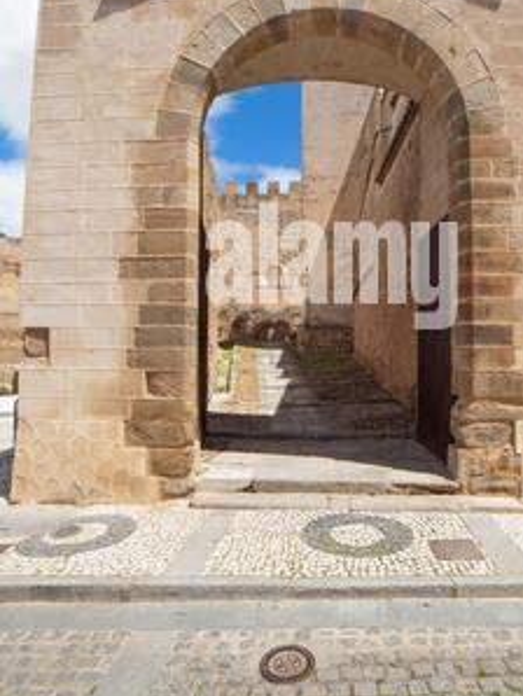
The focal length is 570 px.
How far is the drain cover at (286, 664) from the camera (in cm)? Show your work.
Opposite edges: (259, 664), (315, 664)
Real span ≈ 27.3 cm
Span in pixels = 315 - 259 = 56 px
Distance = focal length · real span / span in pixels = 570 · 27.3 / 56 = 277.9 cm
